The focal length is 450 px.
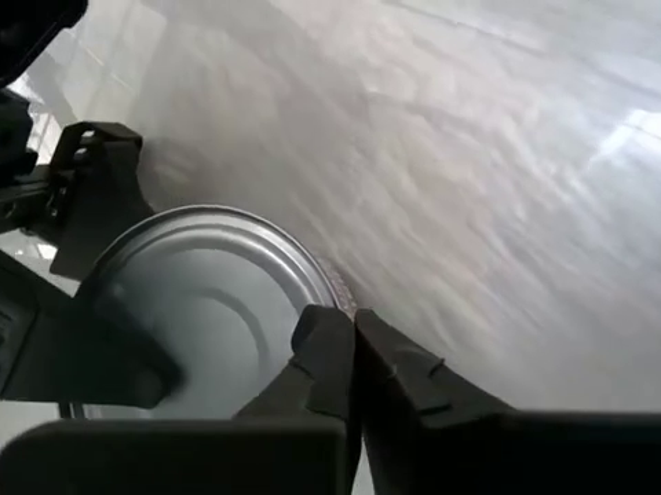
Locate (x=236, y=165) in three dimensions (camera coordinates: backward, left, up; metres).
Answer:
(-0.169, 0.036, 0.031)

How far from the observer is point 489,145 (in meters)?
0.116

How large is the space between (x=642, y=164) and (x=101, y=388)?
13.6cm

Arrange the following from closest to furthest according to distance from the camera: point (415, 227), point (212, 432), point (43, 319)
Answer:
1. point (212, 432)
2. point (43, 319)
3. point (415, 227)

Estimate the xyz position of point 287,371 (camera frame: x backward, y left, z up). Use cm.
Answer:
(-7.2, 0.7, -2.0)

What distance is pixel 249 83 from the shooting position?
0.169 m

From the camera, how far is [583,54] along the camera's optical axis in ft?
0.345

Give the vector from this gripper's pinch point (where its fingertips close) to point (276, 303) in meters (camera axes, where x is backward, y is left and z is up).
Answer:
(-0.009, 0.020, 0.004)

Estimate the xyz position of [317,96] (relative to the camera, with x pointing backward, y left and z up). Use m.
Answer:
(-0.150, 0.005, 0.051)

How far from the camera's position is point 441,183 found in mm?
122

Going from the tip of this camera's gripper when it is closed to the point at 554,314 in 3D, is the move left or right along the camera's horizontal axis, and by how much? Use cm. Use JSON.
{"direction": "right", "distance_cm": 4.6}

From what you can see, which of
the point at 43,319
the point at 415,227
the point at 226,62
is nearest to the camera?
the point at 43,319

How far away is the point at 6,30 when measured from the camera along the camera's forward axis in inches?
5.40

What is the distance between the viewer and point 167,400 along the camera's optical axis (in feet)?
0.413

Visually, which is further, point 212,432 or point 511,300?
point 511,300

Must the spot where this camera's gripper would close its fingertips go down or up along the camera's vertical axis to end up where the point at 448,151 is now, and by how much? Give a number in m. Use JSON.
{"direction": "up", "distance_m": 0.045}

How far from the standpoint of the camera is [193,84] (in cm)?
19.0

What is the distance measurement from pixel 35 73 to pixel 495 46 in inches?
12.16

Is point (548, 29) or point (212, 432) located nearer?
point (212, 432)

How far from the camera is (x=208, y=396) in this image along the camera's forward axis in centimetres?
12.3

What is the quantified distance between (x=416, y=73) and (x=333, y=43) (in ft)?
0.114

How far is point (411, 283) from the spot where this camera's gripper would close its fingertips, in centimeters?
2.4

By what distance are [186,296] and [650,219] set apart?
4.50 inches

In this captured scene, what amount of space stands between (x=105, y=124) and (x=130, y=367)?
0.134m

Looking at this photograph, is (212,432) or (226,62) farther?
(226,62)

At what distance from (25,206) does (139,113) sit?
7.3 centimetres

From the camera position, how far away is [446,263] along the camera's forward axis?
0.391 ft
